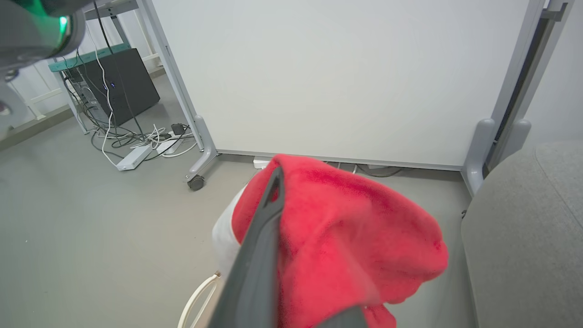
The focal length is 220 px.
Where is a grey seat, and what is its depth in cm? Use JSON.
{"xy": [521, 223], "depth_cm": 27.9}
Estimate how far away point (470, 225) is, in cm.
41.9
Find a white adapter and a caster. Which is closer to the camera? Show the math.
White adapter: at (132, 160), depth ~ 114.5 cm
Caster: at (197, 182), depth ~ 89.3 cm
Depths: 89.3 < 114.5
Closer: caster
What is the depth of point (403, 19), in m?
0.506
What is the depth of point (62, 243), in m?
0.775
